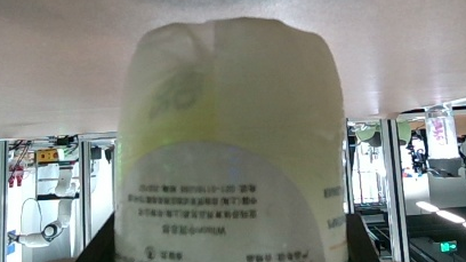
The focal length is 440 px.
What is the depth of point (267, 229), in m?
0.108
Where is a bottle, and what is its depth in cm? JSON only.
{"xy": [231, 225], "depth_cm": 10.6}
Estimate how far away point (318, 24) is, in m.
0.217
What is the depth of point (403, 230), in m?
1.317
